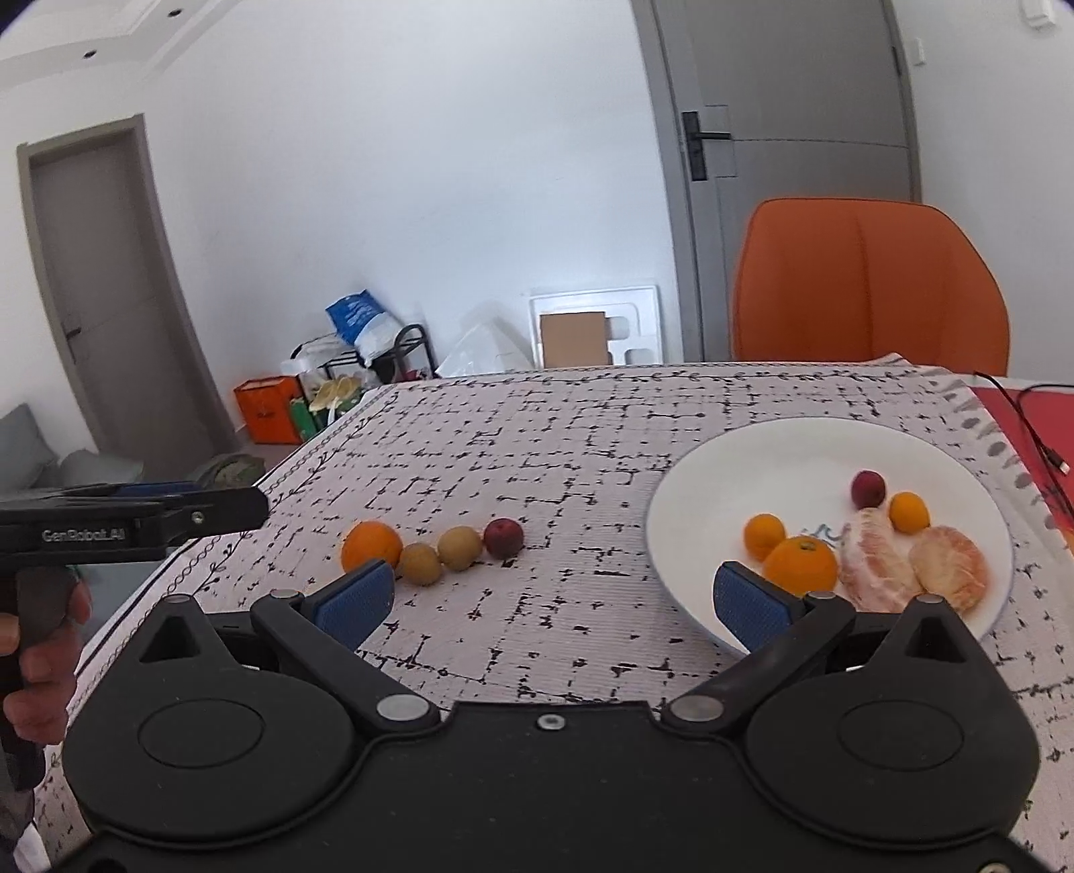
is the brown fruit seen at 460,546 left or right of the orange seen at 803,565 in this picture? left
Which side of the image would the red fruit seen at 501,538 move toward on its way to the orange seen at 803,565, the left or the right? right
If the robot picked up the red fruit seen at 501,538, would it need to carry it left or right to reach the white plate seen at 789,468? right
